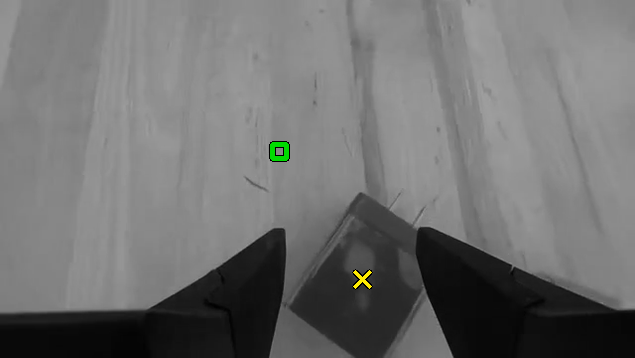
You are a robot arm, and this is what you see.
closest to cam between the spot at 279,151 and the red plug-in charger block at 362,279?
the red plug-in charger block at 362,279
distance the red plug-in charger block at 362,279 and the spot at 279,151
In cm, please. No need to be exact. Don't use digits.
eight centimetres
